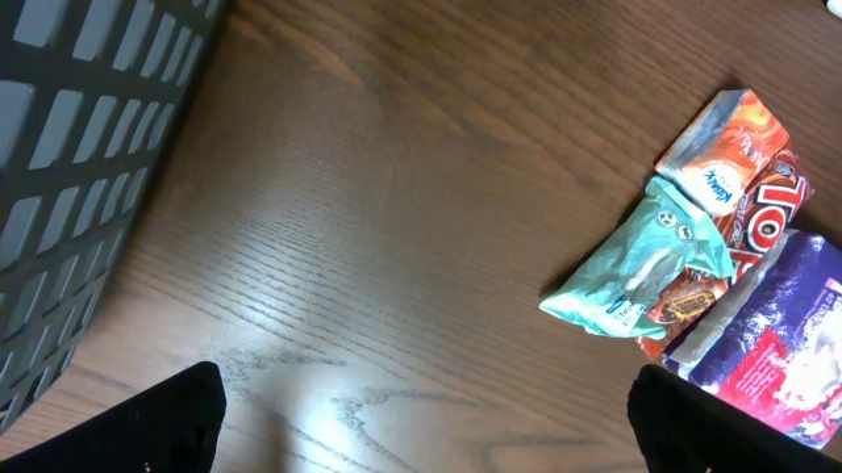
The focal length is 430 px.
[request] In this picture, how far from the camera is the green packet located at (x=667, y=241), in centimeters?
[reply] 28.1 centimeters.
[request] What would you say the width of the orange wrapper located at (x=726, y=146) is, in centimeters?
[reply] 7.4 centimeters.
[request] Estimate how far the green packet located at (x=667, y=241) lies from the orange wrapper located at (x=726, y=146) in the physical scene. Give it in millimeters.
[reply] 74 millimeters.
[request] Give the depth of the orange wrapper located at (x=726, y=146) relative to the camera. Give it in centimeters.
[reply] 27.9 centimeters.
